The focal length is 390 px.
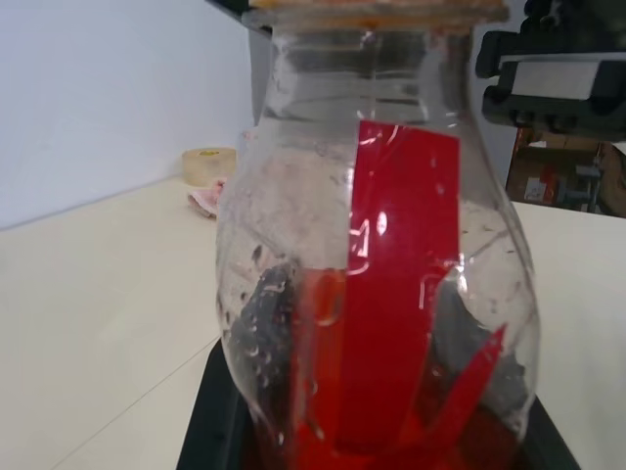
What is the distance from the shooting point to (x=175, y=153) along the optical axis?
719 mm

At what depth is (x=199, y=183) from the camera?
66.1 cm

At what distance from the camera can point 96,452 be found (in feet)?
0.73

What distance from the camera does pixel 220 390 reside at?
65mm

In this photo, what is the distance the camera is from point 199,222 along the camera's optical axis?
0.52 meters

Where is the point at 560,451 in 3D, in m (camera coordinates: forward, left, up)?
(0.065, -0.043, -0.037)

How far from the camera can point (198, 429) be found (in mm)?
60

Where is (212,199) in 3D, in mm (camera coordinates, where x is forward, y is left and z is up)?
(570, 146, 57)

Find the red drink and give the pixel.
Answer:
(390, 446)

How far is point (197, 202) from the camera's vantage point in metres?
0.56

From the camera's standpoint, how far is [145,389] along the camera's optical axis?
0.868 ft
